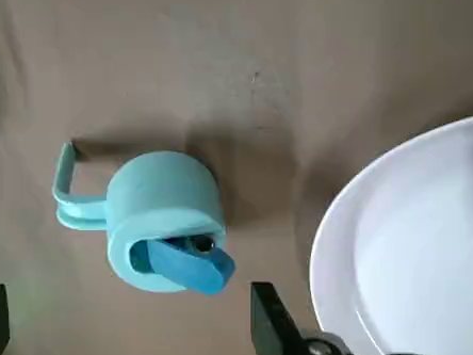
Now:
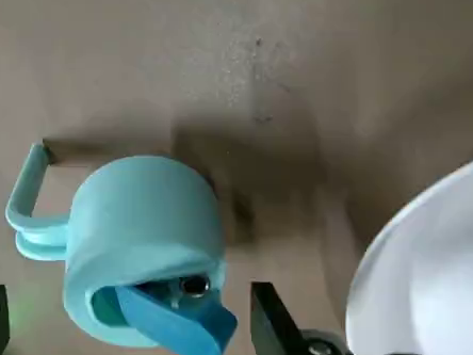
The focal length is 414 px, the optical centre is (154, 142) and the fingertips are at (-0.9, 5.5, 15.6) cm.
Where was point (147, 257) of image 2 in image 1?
[172, 220]
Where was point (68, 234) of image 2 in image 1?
[106, 208]
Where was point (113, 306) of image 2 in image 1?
[143, 258]
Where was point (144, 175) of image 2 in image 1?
[167, 163]
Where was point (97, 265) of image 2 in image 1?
[135, 225]
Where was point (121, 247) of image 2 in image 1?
[153, 212]
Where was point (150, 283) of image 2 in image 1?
[173, 238]
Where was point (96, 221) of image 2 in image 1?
[132, 195]
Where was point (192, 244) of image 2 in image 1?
[204, 212]
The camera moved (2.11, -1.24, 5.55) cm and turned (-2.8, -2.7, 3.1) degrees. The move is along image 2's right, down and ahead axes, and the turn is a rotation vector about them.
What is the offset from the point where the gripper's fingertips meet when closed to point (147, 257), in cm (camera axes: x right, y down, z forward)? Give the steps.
Same point in image 1: (172, 220)
Lens distortion: small
Without the rotation = (172, 220) rotated by (2.8, 2.7, -3.1) degrees = (195, 198)
Shift in y = 198 - 257 = -59 px
Pixels from centre = 198 - 142 = 56 px
Depth = (focal length × move down - pixels from centre × move ahead) / shift = (414 × (-1.24) - 56 × 5.55) / (-59) = (-513.36 - 310.8) / (-59) = -824.16 / (-59) = 14.0 cm
Right of the camera = (x - centre x) × depth / focal length = (147 - 154) × 14.0 / 414 = -0.2 cm
Down from the camera = (y - centre y) × depth / focal length = (257 - 142) × 14.0 / 414 = 3.9 cm
From the fingertips = (right, down, depth) - fingertips = (-0.2, 3.9, 14.0) - (-0.9, 5.5, 15.6) = (0.7, -1.6, -1.6) cm
Between the fingers? maybe
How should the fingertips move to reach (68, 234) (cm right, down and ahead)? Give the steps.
Same point in image 1: (106, 208)
Lens distortion: small
Without the rotation = (106, 208) rotated by (2.8, 2.7, -3.1) degrees = (129, 189)
Shift in x = 129 - 68 = 61 px
Pixels from centre = 129 - 154 = -25 px
Depth = (focal length × move right - pixels from centre × move ahead) / shift = (414 × 2.11 - (-25) × 5.55) / 61 = (873.54 - (-138.75)) / 61 = 1012.29 / 61 = 16.6 cm
Right of the camera = (x - centre x) × depth / focal length = (68 - 154) × 16.6 / 414 = -3.4 cm
Down from the camera = (y - centre y) × depth / focal length = (234 - 142) × 16.6 / 414 = 3.7 cm
From the fingertips = (right, down, depth) - fingertips = (-3.4, 3.7, 16.6) - (-0.9, 5.5, 15.6) = (-2.5, -1.8, 1.0) cm
Between the fingers? maybe
